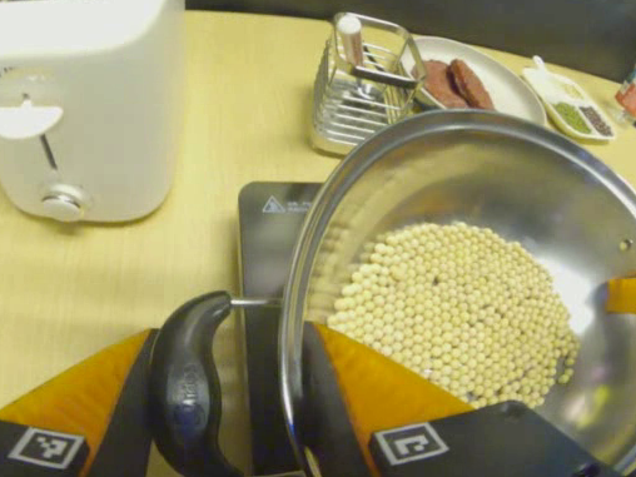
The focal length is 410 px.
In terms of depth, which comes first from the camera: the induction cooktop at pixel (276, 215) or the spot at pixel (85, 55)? spot at pixel (85, 55)
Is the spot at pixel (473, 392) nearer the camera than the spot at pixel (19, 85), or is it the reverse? spot at pixel (19, 85)
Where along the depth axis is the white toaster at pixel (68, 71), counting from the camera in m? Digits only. 0.134
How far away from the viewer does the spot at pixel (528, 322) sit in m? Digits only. 0.237
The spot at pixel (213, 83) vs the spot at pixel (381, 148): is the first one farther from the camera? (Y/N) Y
